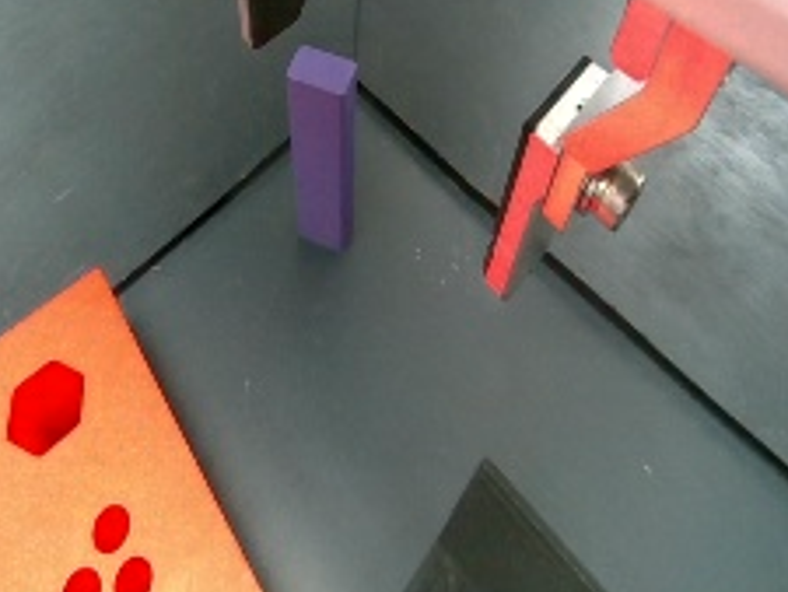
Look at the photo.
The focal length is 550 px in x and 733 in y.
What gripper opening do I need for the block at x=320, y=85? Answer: roughly 1.3 in
